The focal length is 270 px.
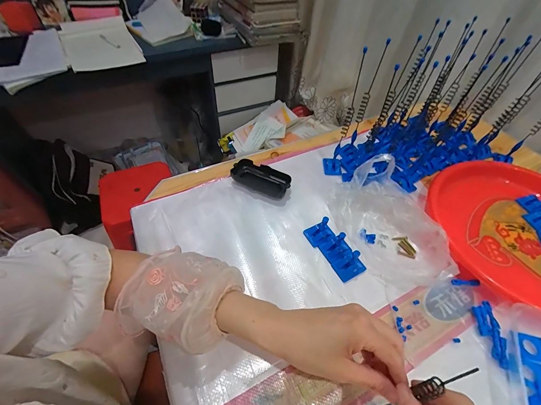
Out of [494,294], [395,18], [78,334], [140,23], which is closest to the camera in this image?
[78,334]

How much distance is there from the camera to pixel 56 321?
283 mm

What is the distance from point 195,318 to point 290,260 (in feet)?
0.624

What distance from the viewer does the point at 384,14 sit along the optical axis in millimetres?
842

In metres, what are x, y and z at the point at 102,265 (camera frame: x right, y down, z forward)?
(-0.183, 0.069, 0.293)

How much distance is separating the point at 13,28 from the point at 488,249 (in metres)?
1.752

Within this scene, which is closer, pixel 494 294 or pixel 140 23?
pixel 494 294

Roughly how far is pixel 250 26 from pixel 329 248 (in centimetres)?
96.3

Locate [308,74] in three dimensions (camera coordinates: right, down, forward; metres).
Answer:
(0.174, -0.584, 1.230)

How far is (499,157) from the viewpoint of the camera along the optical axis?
0.582 meters

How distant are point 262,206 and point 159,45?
90.3 centimetres

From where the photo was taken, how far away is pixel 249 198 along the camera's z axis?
49.8 centimetres

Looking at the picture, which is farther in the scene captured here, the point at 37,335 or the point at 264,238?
the point at 264,238

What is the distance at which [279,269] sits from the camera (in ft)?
1.352

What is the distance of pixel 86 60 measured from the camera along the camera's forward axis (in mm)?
846

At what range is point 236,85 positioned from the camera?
1.202 metres

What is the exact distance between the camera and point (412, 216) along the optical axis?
43.5 cm

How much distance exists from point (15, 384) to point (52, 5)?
142.7 cm

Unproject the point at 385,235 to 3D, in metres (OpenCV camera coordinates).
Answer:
(0.193, 0.056, 0.454)

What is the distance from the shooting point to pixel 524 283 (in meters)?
0.407

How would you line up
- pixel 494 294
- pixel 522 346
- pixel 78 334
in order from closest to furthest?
pixel 78 334 → pixel 522 346 → pixel 494 294

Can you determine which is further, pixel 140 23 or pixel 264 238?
pixel 140 23

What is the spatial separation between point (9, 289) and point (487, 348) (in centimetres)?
54.0
